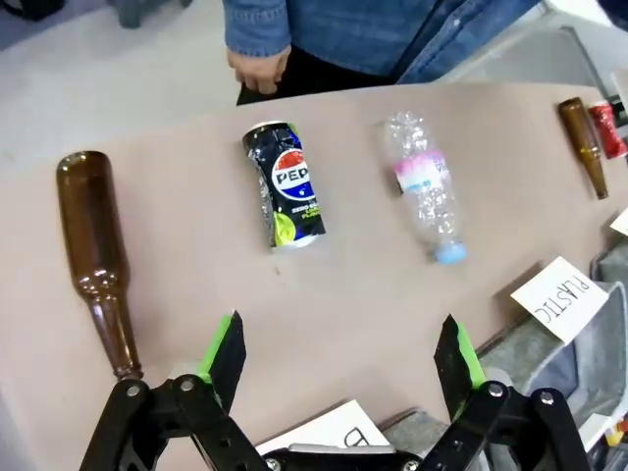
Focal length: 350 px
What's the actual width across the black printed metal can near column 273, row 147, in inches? Looks like 1.9 inches.
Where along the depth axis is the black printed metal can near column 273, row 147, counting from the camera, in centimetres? Close to 31.7 centimetres.
